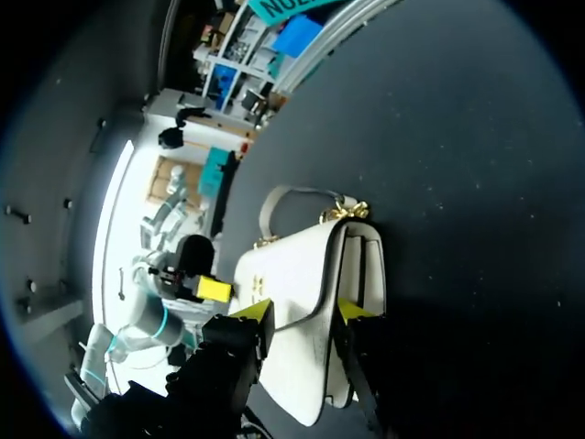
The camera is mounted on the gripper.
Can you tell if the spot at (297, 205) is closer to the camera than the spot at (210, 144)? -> yes
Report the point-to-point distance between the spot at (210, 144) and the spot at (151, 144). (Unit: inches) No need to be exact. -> 47 inches
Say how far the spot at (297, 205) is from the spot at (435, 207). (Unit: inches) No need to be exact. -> 7 inches
